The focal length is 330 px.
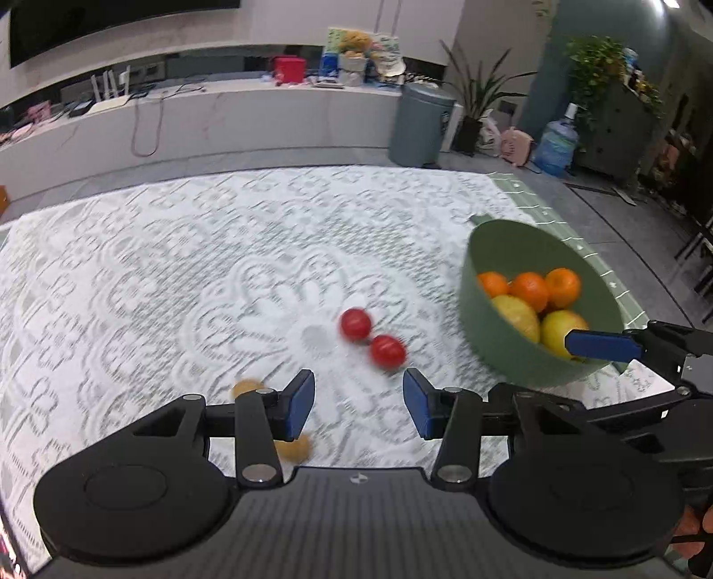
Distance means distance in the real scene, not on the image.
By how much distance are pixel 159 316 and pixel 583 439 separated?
326 mm

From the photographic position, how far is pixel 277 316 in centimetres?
30.3

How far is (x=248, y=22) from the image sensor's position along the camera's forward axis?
1.092 m

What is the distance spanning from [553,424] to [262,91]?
1524mm

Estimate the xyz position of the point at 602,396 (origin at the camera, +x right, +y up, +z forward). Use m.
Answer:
(0.285, -0.116, 0.300)

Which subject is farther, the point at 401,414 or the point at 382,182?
the point at 382,182

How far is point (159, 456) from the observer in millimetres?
58

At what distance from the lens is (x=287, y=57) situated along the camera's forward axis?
1.285 meters

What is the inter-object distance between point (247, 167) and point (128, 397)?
1277mm

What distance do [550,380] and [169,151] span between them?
5.184 ft

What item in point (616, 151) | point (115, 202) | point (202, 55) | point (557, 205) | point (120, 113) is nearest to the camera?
point (115, 202)

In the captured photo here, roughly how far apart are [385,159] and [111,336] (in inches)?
59.88

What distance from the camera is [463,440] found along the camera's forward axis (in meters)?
0.073

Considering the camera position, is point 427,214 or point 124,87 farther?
point 124,87

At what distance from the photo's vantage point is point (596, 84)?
5.304 feet

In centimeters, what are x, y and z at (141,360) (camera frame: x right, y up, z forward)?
(-19.1, -5.5, 24.3)

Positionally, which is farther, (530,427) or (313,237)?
(313,237)

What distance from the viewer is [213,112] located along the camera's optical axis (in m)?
1.178

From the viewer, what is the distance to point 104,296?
27.7 centimetres

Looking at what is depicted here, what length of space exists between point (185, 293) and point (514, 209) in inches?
21.53

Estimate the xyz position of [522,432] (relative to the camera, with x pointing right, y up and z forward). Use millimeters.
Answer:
(42, -35, 73)

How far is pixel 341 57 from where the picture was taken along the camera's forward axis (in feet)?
4.344

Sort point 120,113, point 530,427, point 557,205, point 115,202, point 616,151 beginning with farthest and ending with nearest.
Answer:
point 616,151 > point 557,205 > point 120,113 > point 115,202 > point 530,427
